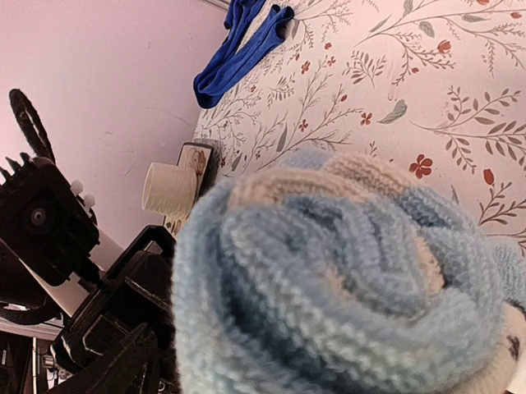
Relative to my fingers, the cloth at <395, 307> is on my right.
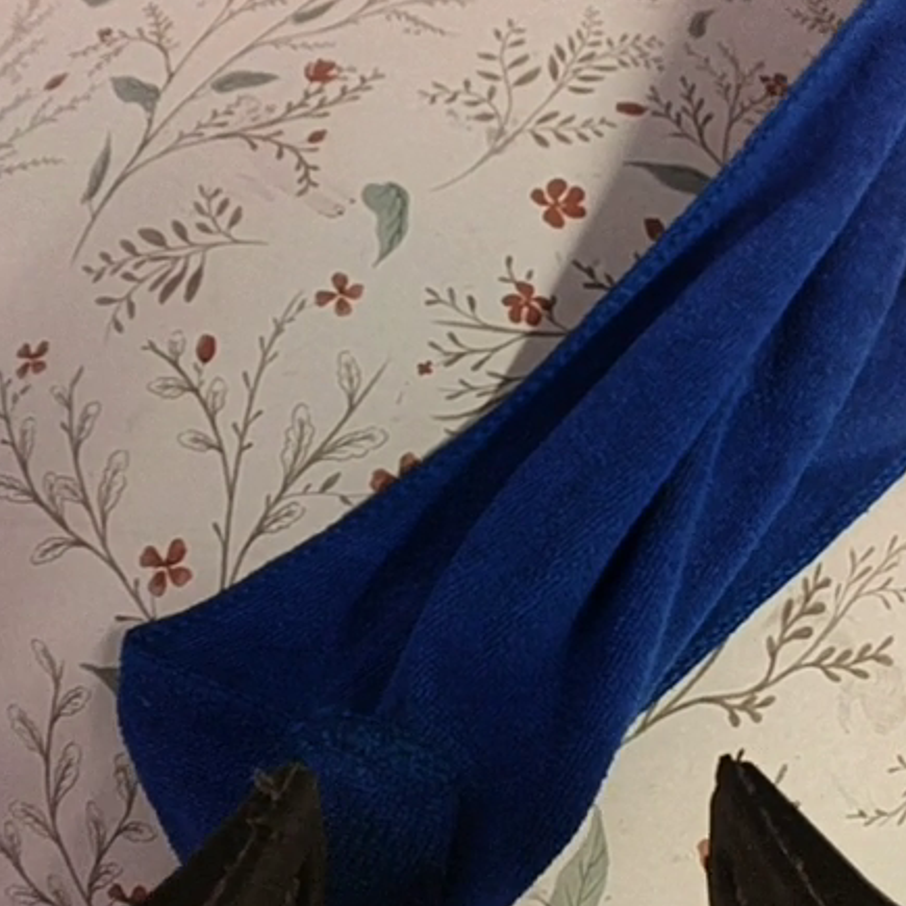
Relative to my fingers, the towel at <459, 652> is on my left.
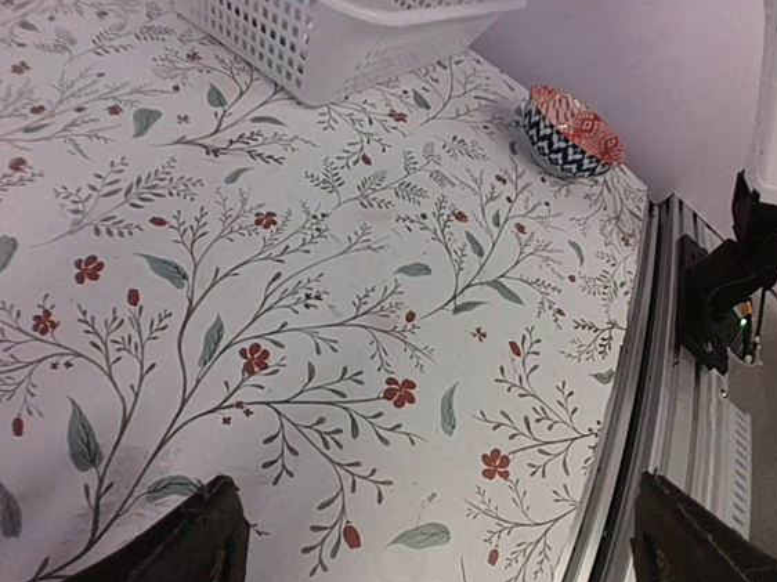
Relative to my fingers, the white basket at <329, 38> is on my left.
